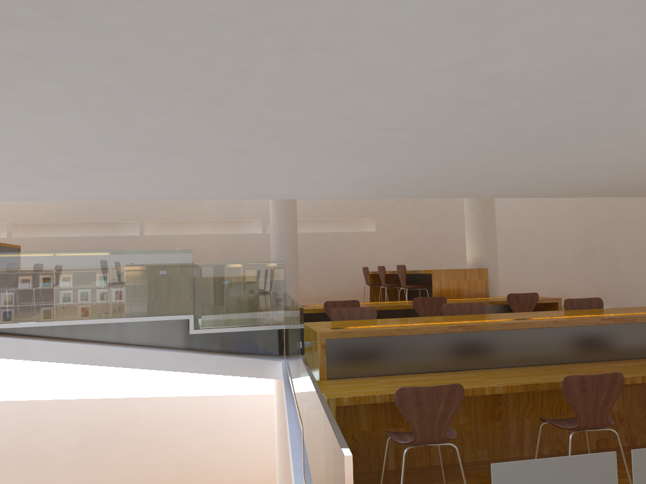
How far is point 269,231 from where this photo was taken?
10.7 m

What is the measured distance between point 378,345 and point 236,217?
7017 millimetres

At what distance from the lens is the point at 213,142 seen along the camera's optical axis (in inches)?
39.5

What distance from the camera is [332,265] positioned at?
10669 mm

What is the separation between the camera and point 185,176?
1.34 metres

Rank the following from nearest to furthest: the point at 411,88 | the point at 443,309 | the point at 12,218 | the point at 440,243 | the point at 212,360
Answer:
the point at 411,88 → the point at 443,309 → the point at 212,360 → the point at 12,218 → the point at 440,243

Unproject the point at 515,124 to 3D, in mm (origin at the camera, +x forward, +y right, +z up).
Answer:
(939, 324, 198)

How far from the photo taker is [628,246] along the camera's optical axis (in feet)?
23.9

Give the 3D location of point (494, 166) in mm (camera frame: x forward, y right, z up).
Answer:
(1329, 408, 179)

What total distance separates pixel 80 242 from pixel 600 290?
8.43 meters

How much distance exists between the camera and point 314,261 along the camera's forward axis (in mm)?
10609

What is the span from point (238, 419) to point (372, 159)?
9750mm

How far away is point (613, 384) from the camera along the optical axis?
317 centimetres

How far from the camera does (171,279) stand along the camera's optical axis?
6477 mm

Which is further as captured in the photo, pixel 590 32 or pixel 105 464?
pixel 105 464

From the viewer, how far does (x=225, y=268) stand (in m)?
6.64

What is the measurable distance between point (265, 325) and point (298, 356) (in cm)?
293

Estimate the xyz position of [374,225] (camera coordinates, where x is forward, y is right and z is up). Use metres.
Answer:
(10.94, 1.01, 0.33)

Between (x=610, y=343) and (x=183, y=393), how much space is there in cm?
791

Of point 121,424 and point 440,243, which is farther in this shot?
point 440,243

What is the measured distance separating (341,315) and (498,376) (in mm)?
1434

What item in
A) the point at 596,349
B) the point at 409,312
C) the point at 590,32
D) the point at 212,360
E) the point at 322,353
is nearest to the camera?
the point at 590,32

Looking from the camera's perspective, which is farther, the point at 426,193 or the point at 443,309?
the point at 443,309
